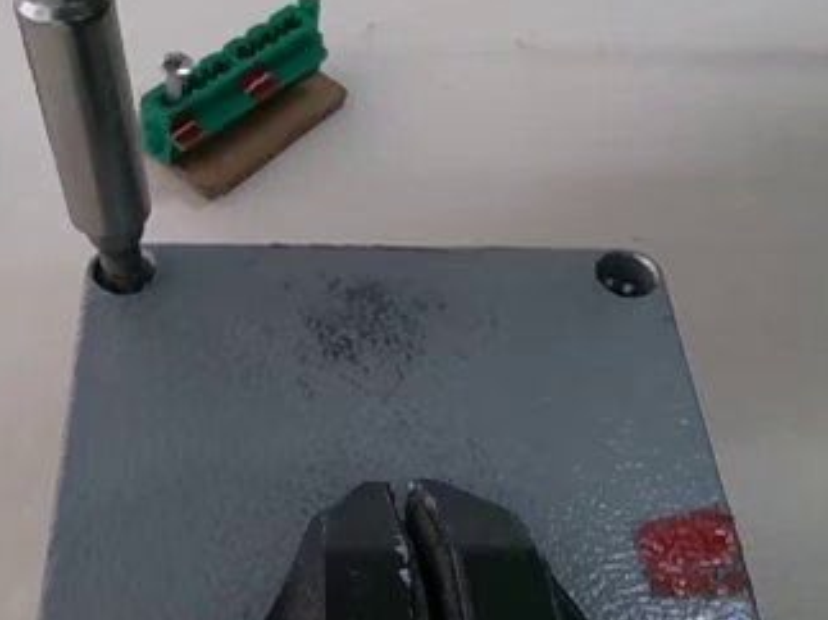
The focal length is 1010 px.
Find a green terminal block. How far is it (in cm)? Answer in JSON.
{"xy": [280, 52], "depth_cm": 20.8}
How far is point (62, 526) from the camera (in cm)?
10.3
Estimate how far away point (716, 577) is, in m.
0.10
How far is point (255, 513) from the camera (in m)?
0.10
